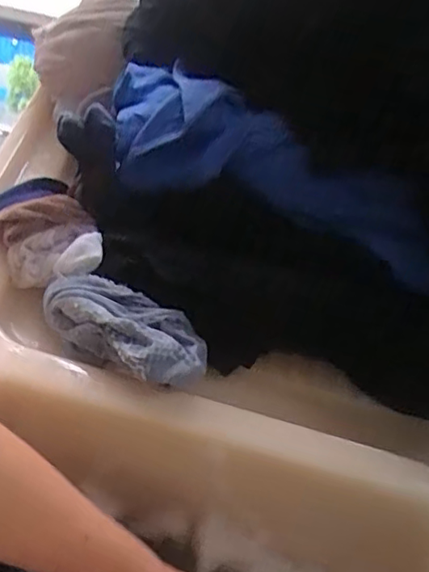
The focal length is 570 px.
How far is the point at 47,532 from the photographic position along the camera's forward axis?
290 mm

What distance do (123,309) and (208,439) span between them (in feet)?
0.349

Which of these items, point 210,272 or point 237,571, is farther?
point 210,272

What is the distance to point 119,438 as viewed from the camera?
0.385m

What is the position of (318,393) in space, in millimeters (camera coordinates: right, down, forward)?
(77, 83, 442)

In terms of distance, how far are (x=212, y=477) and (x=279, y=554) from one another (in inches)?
3.58

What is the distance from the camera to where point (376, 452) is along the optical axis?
0.402 m

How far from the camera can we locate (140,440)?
15.07 inches

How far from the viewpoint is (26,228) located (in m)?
0.413

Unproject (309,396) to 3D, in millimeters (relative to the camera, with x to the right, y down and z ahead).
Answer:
(70, 85, 438)

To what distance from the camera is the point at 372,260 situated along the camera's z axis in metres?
0.456

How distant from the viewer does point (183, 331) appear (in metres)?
0.397

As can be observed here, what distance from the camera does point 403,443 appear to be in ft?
1.379

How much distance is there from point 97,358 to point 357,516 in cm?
21.2

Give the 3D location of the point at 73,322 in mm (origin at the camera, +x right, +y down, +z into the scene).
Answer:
(-97, 26, 390)

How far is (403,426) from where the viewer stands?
17.10 inches

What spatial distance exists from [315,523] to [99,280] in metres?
0.233

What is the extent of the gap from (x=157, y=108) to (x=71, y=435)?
0.772ft

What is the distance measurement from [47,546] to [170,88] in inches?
12.91

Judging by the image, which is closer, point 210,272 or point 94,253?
point 94,253
